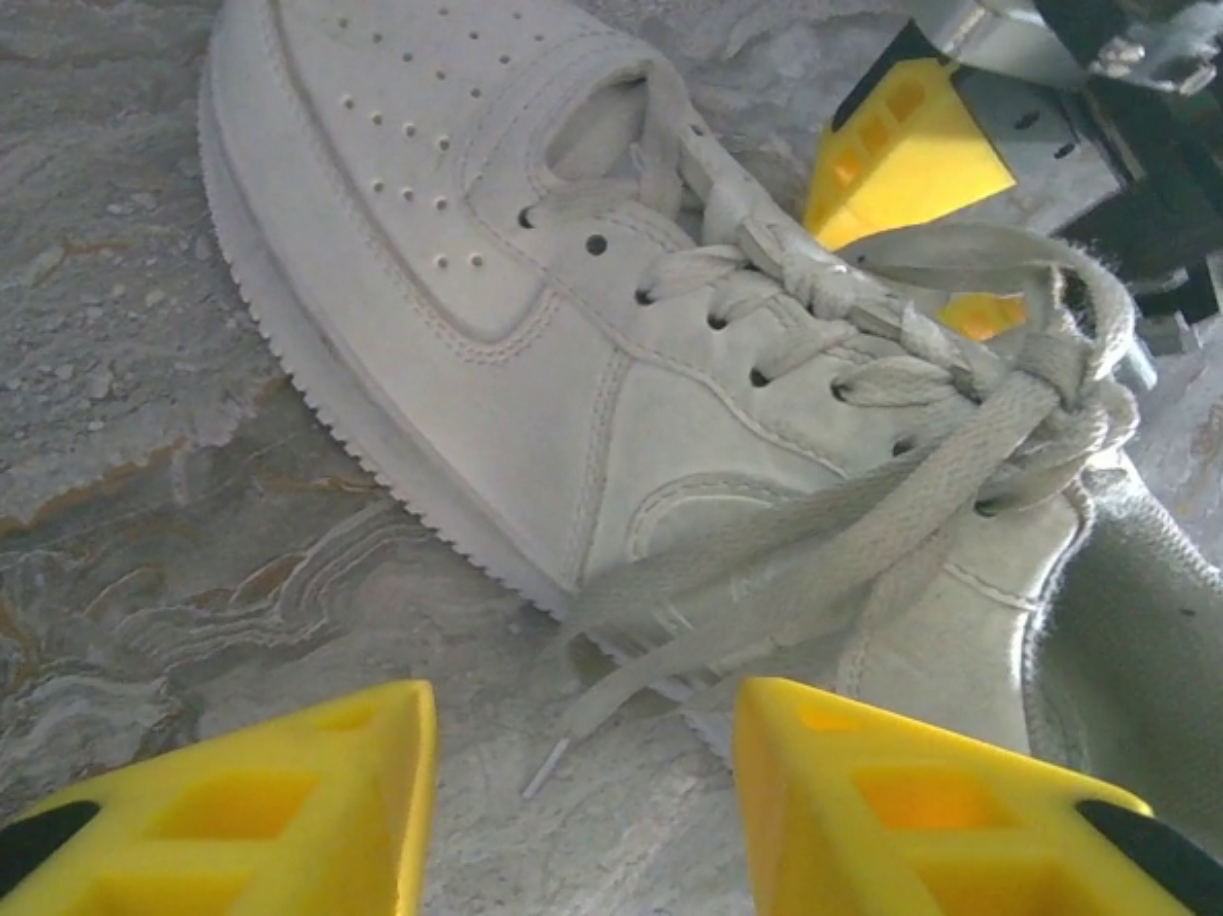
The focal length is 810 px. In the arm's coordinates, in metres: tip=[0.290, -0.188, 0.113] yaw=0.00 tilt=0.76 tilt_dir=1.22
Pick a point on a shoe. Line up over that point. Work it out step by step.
Shoe: pixel (694, 427)
Going straight down, the gripper lands at: (452, 683)
Gap right in the picture ≈ 0.031 m
Gap up in the picture ≈ 0.047 m
Picture right, in the arm's axes = (cos(yaw), sin(yaw)) = (cos(0.00), sin(0.00)) = (1.000, 0.000)
Picture up, in the arm's axes = (-sin(yaw), cos(yaw)) = (0.000, 1.000)
Move = gap right × picture right + gap up × picture up = 0.031 × (1.000, 0.000) + 0.047 × (0.000, 1.000) = (0.031, 0.047) m
New position = tip + move = (0.290, -0.188) + (0.031, 0.047) = (0.321, -0.141) m
Distance to move = √(0.031² + 0.047²) = 0.056 m
Lined up already (within 0.02 m)? 0.056 ≥ 0.02, so no
